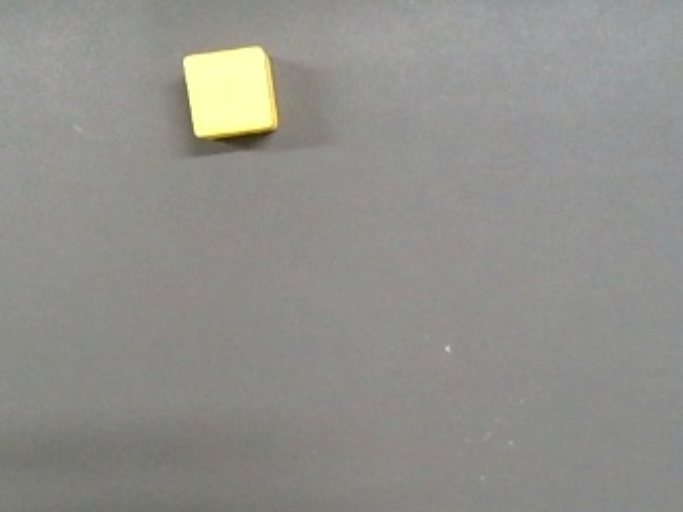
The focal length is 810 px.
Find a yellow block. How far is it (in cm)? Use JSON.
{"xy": [232, 96], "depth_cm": 50.0}
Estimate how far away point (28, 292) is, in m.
0.582
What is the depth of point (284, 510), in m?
0.609
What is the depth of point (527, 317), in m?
0.571
